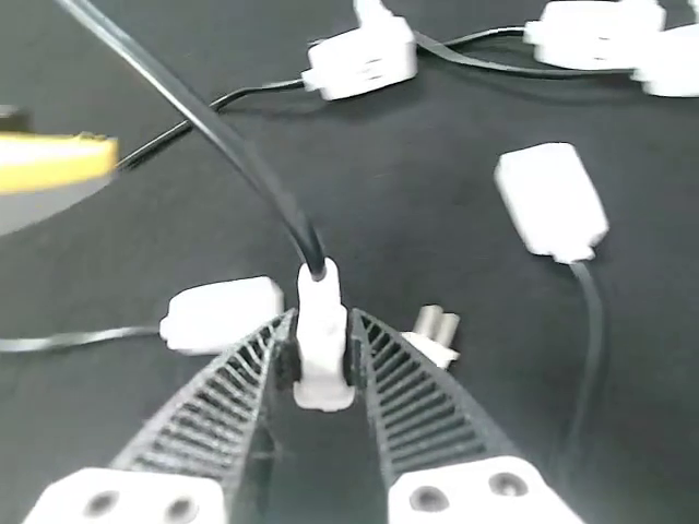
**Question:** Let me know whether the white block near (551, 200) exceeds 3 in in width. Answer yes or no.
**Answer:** No

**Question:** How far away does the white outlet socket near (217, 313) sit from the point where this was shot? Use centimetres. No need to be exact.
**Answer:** That's 23 cm.

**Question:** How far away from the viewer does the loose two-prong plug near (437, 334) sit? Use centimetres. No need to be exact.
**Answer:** The depth is 22 cm.

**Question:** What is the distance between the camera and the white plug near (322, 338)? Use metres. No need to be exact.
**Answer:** 0.13 m.

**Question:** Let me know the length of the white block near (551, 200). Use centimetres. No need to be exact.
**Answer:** About 6 cm.

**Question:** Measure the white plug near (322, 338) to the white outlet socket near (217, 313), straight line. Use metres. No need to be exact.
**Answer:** Around 0.12 m.

